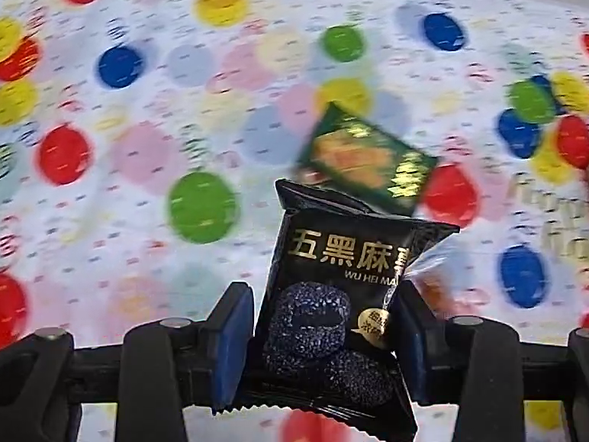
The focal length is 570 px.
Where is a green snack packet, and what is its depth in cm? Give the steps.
Position in the image: (349, 155)
Endpoints: (311, 137), (421, 196)
Size in the image = √((421 − 311)² + (196 − 137)²) = 125 px
True size ≈ 8.1 cm
Distance from the camera = focal length × true size ÷ size in the image = 570 × 8.1 ÷ 125 = 36.9 cm
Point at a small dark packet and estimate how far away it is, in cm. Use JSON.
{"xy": [320, 355], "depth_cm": 13.3}
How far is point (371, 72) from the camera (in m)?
0.451
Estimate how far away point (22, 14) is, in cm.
43.3
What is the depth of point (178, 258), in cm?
32.9
